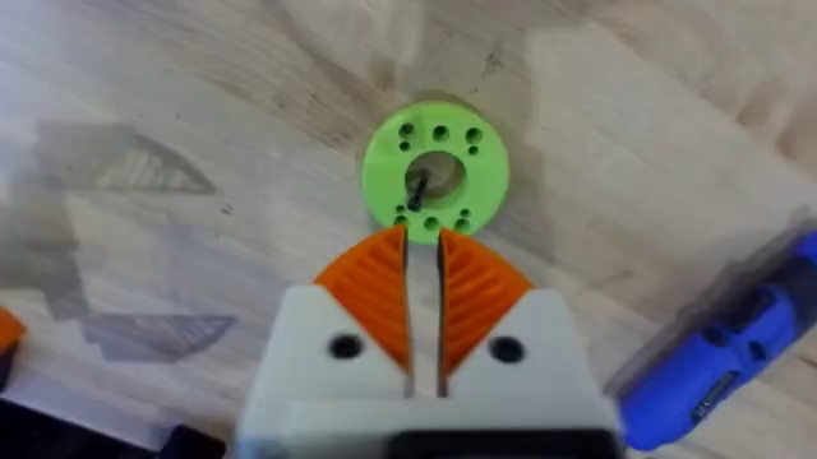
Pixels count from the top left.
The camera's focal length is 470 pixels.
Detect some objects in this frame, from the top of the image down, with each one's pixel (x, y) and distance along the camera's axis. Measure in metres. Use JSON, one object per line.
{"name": "green round disc", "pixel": [415, 130], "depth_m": 0.267}
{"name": "black screw", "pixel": [414, 204], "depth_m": 0.282}
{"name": "black screw", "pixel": [342, 346], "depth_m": 0.114}
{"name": "blue power tool", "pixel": [729, 351], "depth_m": 0.322}

